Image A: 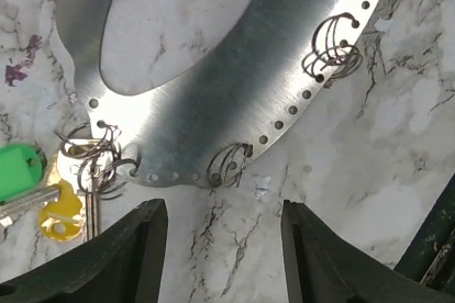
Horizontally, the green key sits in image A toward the left.
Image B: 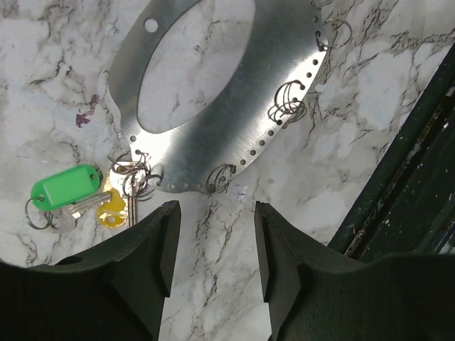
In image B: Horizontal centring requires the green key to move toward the right.
